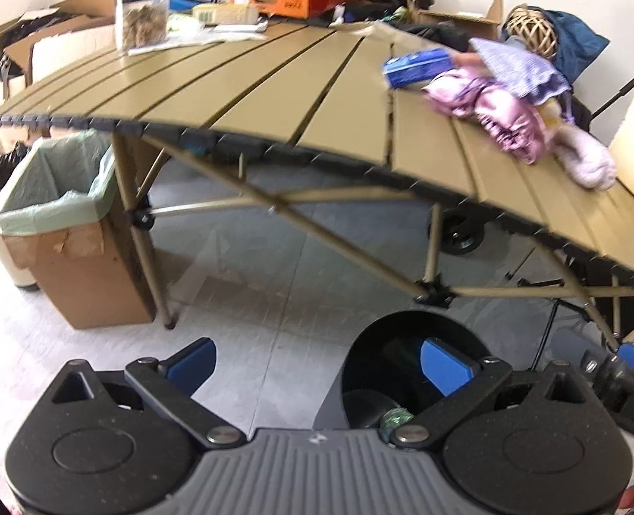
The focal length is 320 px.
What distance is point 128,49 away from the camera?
1.090ft

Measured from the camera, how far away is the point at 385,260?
80.9 centimetres

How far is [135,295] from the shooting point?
0.518m

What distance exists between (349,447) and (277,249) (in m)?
0.736

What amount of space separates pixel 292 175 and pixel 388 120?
78.9 cm

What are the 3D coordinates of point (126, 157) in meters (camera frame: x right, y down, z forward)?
(-0.221, -0.117, 0.313)

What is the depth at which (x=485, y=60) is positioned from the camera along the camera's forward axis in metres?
0.254

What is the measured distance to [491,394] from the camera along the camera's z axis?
0.071m

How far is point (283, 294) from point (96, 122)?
55.0 centimetres

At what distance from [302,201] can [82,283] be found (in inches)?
16.82

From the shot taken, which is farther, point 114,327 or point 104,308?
point 114,327

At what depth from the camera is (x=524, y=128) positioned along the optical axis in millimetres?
215

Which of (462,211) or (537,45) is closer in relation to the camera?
(462,211)

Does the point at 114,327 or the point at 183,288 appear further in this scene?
the point at 183,288

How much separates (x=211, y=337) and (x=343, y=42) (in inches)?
23.63

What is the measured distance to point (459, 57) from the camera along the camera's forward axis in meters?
0.274

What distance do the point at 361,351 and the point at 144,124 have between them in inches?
13.73

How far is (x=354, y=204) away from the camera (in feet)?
3.085

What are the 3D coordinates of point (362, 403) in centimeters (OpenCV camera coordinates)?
(8.5, 27.1, 55.0)

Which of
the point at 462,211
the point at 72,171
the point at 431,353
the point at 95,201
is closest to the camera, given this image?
the point at 431,353

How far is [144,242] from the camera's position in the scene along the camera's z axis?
0.416 metres

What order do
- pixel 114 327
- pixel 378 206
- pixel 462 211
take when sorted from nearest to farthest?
pixel 462 211 < pixel 114 327 < pixel 378 206

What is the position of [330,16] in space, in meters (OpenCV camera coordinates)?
(0.031, -0.582, 0.617)
